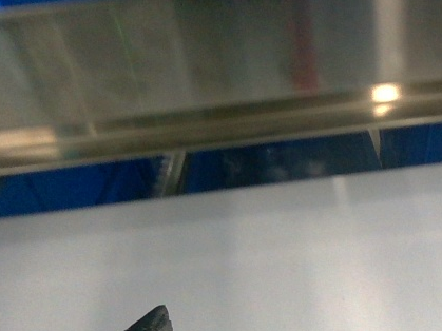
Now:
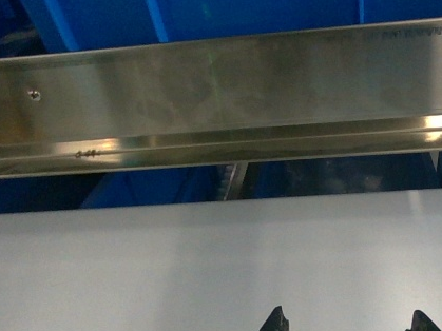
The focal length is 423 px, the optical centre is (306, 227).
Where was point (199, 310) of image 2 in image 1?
out of view
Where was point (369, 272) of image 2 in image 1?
[292, 273]
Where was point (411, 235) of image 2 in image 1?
[338, 227]
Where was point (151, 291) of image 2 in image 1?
[41, 316]
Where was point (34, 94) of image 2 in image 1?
out of view
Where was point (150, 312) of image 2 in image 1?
out of view
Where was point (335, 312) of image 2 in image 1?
[253, 323]
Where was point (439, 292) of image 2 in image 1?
[368, 290]
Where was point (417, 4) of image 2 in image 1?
out of view
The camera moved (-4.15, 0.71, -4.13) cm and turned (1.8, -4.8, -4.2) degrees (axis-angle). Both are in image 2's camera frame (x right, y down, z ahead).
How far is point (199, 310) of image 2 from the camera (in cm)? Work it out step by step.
In image 1: out of view, so can't triangulate
Depth by eye: about 35.7 cm
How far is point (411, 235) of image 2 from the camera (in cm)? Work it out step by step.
In image 1: (338, 227)
Lens distortion: small
Corrected for the turn = (338, 227) rotated by (-1.8, 4.8, 4.2) degrees = (373, 244)
Shift in x = 373 - 411 = -38 px
Pixels from centre = 373 - 306 = 67 px
Depth = (focal length * move right - pixels from centre * move ahead) / shift = (423 * (-4.15) - 67 * (-4.13)) / (-38) = (-1755.45 - (-276.71)) / (-38) = -1478.74 / (-38) = 38.9 cm
